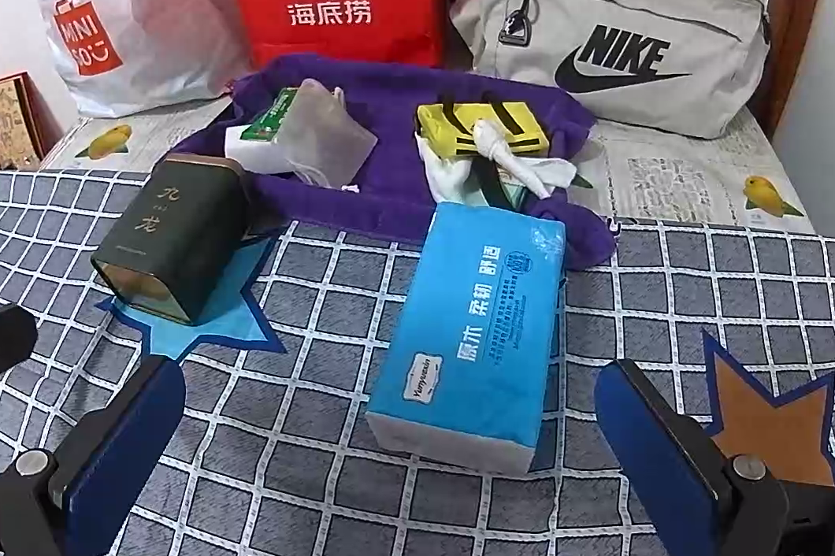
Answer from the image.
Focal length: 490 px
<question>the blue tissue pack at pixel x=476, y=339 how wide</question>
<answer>Looks like 8.4 cm.</answer>
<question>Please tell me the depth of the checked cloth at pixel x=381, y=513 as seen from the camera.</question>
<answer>I'd say 23.5 cm.</answer>
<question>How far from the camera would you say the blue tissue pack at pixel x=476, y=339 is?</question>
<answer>The camera is 24.7 cm from the blue tissue pack at pixel x=476, y=339.</answer>
